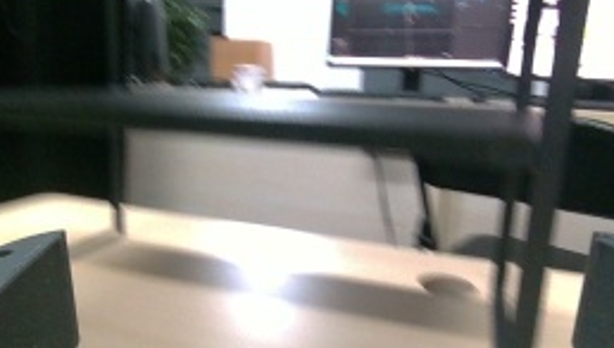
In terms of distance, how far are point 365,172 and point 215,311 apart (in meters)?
1.30

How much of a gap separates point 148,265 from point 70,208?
0.864 ft

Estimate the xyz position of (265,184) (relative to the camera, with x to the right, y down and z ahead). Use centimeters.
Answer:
(-14.6, 4.0, 179.4)

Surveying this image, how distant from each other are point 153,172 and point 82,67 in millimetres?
468

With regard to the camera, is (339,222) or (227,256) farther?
(339,222)

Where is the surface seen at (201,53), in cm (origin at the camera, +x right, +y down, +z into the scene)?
(-92.0, -103.1, 452.1)

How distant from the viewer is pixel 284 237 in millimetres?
624

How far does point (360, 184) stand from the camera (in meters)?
1.70

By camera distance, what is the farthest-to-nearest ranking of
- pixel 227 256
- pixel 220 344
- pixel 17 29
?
pixel 17 29, pixel 227 256, pixel 220 344

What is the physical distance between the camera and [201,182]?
1873 mm

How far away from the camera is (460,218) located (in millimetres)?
1464

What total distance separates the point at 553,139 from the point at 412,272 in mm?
258

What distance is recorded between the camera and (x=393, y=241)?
5.567 ft

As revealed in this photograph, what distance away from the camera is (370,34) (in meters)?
1.92

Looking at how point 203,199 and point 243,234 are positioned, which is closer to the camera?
point 243,234

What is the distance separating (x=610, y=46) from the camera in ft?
5.43

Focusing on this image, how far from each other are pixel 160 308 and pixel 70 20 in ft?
4.81

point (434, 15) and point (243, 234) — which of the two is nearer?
point (243, 234)

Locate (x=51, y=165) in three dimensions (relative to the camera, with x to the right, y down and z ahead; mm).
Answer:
(-758, -24, 1496)

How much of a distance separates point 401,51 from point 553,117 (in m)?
1.66

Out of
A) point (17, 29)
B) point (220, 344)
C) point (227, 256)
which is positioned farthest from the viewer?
point (17, 29)

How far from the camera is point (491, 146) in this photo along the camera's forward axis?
0.30 meters

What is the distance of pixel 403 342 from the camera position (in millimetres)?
380
